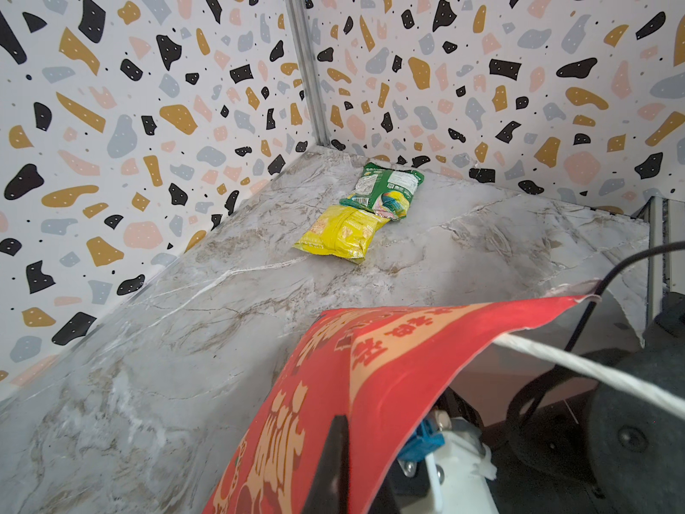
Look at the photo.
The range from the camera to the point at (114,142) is 46.7 centimeters.
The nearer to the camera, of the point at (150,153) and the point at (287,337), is the point at (287,337).
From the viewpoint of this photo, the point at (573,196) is 55.2 centimeters away.
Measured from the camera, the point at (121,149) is 47.6 centimeters away.
